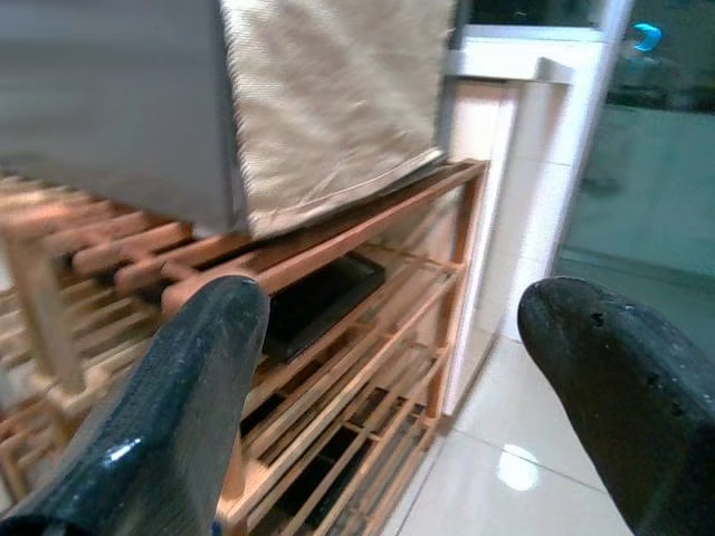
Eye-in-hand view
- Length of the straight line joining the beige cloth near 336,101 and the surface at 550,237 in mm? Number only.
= 1061
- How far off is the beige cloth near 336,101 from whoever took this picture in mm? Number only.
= 341
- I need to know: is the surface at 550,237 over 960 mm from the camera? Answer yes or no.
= yes
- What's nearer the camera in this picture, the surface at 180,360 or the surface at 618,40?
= surface at 180,360
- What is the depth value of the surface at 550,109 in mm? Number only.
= 995
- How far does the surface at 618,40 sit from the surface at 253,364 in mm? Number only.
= 1386
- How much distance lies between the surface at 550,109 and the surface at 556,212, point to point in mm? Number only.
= 323
